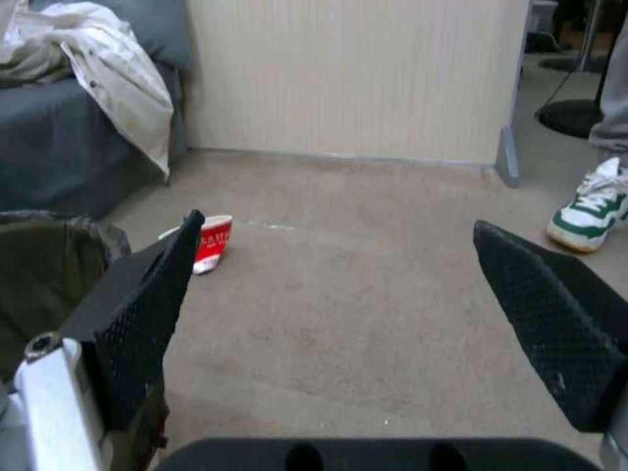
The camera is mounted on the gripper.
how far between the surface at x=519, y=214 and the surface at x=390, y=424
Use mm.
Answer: 647
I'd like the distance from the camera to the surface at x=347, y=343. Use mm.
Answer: 573
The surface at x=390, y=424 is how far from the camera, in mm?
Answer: 459
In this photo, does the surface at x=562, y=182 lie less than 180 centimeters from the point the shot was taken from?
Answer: yes
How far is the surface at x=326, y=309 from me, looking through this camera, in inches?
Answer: 25.1
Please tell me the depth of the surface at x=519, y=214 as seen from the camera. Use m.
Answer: 0.862
